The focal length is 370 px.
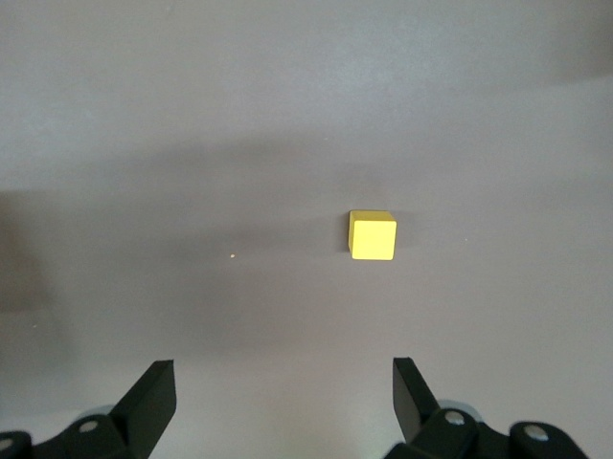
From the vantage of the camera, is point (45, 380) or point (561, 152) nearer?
point (561, 152)

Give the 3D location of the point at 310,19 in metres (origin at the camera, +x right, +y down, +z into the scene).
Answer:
(0.002, -0.237, 0.412)

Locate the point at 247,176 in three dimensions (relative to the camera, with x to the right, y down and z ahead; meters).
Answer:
(-0.077, -0.069, 0.467)

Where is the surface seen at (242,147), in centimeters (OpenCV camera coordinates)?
(-8.1, -10.3, 45.6)

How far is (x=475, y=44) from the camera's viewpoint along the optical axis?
0.419 metres

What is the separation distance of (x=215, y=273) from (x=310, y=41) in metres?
0.317

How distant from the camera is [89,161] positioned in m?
0.461

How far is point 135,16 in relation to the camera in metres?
0.410

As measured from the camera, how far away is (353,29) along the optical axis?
0.414m

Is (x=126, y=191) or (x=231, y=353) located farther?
(x=231, y=353)

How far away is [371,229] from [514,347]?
1.013ft

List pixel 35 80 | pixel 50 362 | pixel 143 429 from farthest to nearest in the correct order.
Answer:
pixel 50 362 → pixel 35 80 → pixel 143 429

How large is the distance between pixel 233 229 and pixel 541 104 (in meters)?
0.410

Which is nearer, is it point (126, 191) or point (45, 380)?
point (126, 191)

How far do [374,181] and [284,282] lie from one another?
0.184m

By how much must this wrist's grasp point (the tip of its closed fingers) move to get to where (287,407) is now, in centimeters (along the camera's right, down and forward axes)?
(-2.2, 22.0, 41.9)

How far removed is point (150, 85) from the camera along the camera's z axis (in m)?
0.433

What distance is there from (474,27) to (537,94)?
0.110 metres

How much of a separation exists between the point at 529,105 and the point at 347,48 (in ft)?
0.748

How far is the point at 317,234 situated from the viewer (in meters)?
0.492

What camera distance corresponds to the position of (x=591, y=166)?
0.461 meters

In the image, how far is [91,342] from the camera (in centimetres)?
54.6

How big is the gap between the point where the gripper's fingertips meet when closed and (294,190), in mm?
329

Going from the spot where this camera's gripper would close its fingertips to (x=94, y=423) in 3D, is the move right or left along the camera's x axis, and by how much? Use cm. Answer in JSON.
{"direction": "left", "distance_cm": 5.1}

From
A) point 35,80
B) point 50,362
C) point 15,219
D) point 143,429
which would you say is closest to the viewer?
point 143,429

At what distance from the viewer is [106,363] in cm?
55.7

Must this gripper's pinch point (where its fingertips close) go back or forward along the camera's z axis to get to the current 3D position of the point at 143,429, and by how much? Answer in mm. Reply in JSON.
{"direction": "back", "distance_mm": 43}
